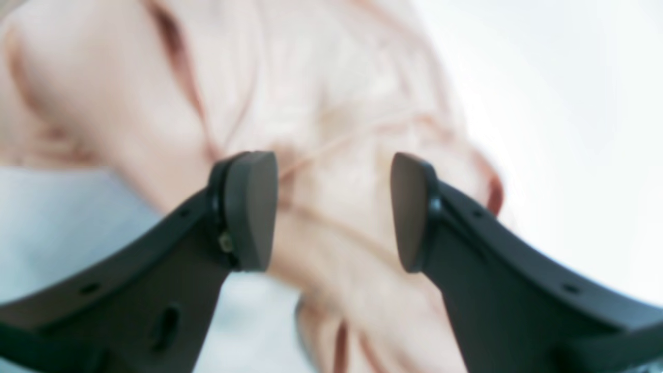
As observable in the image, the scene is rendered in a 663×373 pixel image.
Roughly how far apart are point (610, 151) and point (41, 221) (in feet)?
1.460

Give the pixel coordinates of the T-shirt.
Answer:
(331, 130)

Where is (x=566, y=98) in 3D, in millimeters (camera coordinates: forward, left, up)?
(249, -208, 79)

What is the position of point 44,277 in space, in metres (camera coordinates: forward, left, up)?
(0.181, 0.186, -0.059)

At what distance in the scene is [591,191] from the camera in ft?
0.808

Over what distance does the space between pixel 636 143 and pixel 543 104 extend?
0.088 metres

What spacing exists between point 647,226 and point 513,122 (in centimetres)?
15.0

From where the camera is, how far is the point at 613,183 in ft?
0.808

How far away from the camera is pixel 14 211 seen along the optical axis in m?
0.185

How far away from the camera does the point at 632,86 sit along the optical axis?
0.247 metres

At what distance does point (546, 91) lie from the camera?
9.82 inches

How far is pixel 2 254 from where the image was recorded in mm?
179

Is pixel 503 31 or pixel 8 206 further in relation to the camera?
pixel 503 31

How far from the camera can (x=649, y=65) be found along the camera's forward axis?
247mm

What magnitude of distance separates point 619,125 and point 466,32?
0.514 feet

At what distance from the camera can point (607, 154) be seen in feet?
0.808
